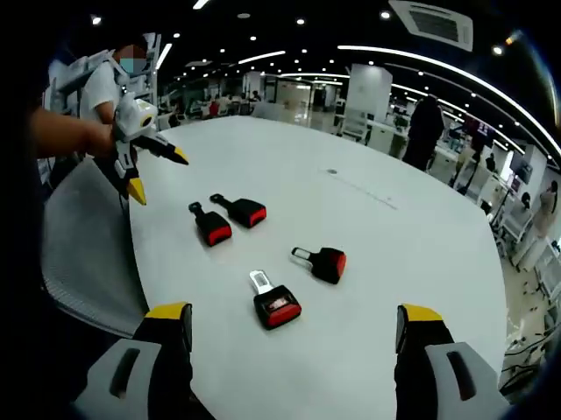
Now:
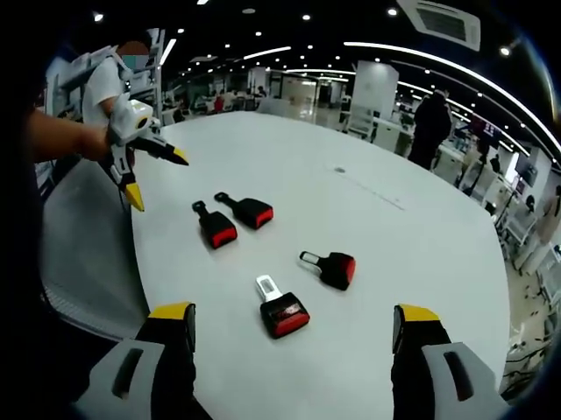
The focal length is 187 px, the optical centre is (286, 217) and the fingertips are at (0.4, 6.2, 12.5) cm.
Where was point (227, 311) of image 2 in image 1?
[222, 306]
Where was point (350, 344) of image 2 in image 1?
[342, 336]
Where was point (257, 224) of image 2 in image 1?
[250, 223]
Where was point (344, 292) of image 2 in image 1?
[336, 286]
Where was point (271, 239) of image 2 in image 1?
[264, 236]
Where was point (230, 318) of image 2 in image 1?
[225, 312]
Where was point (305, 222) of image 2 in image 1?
[297, 220]
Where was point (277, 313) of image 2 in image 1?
[269, 304]
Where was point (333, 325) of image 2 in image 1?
[325, 317]
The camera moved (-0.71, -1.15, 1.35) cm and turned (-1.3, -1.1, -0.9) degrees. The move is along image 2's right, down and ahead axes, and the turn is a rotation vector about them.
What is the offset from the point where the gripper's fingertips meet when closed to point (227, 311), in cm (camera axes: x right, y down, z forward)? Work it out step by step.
Same point in image 1: (222, 306)
Lens distortion: too large to triangulate
Estimated depth ≈ 22.3 cm
Right of the camera ≈ -8.1 cm
Down from the camera ≈ 13.0 cm
From the fingertips = (right, down, depth) - fingertips = (-8.1, 13.0, 22.3) - (0.4, 6.2, 12.5) = (-8.5, 6.8, 9.8) cm
Between the fingers? no
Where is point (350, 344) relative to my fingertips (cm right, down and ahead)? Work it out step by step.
Same point in image 1: (342, 336)
Lens distortion: too large to triangulate
Estimated depth ≈ 19.5 cm
Right of the camera ≈ 8.4 cm
Down from the camera ≈ 16.9 cm
From the fingertips = (right, down, depth) - fingertips = (8.4, 16.9, 19.5) - (0.4, 6.2, 12.5) = (8.0, 10.7, 7.0) cm
Between the fingers? no
